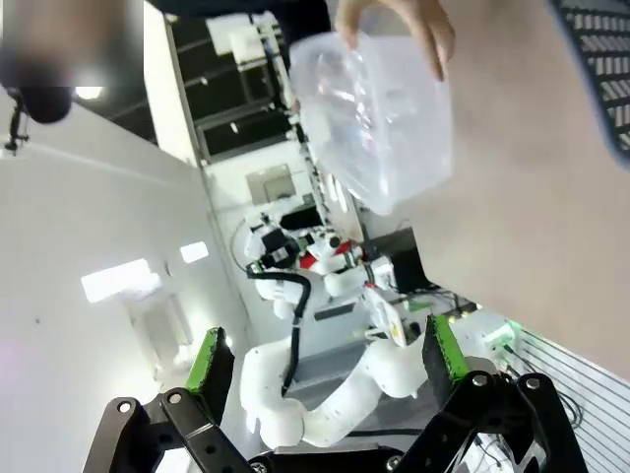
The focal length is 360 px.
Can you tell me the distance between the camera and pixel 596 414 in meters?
0.520

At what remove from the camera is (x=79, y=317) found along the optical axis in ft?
6.738

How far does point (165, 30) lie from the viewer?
173.26 inches

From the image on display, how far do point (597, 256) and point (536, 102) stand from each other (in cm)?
20.6

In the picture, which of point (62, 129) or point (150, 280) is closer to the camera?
point (62, 129)

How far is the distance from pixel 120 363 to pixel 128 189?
167.4 centimetres

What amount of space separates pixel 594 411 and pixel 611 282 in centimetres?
43.6

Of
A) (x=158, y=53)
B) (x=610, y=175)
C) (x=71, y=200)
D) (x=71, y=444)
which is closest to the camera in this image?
(x=610, y=175)

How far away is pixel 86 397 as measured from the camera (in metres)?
1.849

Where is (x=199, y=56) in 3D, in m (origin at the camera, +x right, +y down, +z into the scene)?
(-1.753, -2.823, 4.694)

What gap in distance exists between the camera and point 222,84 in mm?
4848

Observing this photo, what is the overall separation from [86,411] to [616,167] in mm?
2629

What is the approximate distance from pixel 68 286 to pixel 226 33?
4059 mm

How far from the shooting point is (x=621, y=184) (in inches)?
10.76

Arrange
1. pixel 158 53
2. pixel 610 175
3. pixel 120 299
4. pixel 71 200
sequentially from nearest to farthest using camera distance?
pixel 610 175, pixel 71 200, pixel 120 299, pixel 158 53

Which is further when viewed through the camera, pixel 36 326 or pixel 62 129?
pixel 62 129

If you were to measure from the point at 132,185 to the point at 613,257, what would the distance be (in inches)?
144.79

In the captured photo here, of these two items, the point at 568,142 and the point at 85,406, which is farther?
the point at 85,406

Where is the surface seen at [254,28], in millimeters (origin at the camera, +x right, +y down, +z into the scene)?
(-859, -3031, 4348)

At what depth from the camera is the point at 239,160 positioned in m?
5.185

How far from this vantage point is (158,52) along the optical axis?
173.63 inches

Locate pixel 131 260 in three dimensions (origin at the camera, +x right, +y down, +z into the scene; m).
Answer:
(-1.646, 0.146, 2.910)

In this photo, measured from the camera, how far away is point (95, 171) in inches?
104.67
